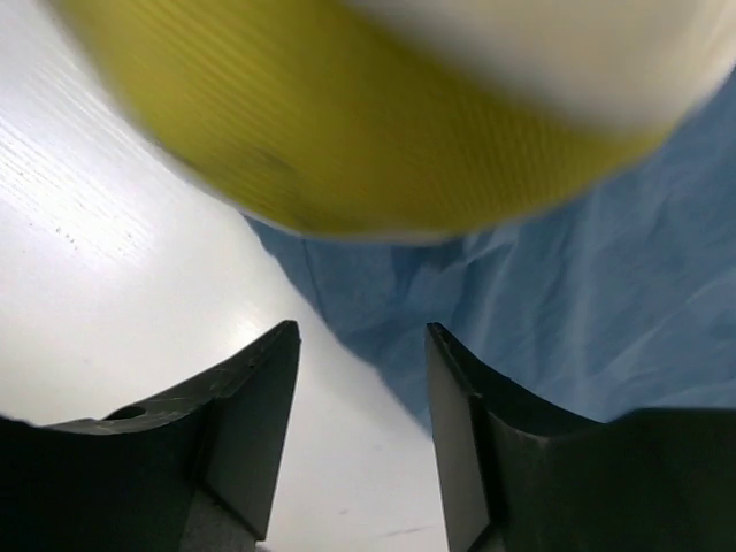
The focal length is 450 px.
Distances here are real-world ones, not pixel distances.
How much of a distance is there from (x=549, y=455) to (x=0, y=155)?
0.285 meters

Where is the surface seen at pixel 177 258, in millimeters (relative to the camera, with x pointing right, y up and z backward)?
(-114, 8, -256)

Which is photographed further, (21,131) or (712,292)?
(712,292)

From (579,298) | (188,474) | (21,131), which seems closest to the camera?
(188,474)

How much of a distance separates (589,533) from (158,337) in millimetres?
274

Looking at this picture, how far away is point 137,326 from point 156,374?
3.4cm

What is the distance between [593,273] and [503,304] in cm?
6.0

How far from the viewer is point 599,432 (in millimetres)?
39

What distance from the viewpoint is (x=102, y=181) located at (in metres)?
0.236

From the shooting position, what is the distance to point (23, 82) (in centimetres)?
21.6

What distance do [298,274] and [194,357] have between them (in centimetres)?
8.7

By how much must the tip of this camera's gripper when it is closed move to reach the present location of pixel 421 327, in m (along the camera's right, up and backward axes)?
(0.033, -0.015, -0.135)

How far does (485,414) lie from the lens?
75mm

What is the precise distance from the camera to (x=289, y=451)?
31.3 cm

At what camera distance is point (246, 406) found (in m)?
0.091

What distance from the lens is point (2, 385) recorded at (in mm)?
263

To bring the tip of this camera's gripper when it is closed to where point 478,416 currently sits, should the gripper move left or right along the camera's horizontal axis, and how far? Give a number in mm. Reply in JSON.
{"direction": "right", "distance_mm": 23}

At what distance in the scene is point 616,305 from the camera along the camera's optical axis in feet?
0.976

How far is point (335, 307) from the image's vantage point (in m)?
0.266

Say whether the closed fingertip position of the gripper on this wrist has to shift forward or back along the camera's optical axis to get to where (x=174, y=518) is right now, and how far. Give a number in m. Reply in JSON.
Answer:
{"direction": "back", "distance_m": 0.085}

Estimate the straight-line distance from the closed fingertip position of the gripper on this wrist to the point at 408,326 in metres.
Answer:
0.136

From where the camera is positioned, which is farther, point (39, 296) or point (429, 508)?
point (429, 508)

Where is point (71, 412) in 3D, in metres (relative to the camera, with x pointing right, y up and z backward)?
(-0.190, -0.086, -0.276)

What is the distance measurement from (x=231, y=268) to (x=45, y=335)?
0.114 m

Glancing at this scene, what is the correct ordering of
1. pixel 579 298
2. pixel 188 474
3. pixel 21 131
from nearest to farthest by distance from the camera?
1. pixel 188 474
2. pixel 21 131
3. pixel 579 298

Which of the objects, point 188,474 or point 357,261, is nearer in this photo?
point 188,474

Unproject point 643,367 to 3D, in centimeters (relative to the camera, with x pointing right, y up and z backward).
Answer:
(19.0, -6.8, -32.0)
